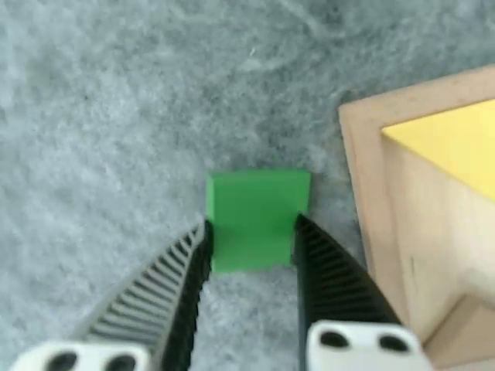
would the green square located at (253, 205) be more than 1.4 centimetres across yes
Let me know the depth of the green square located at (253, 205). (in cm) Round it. 11 centimetres
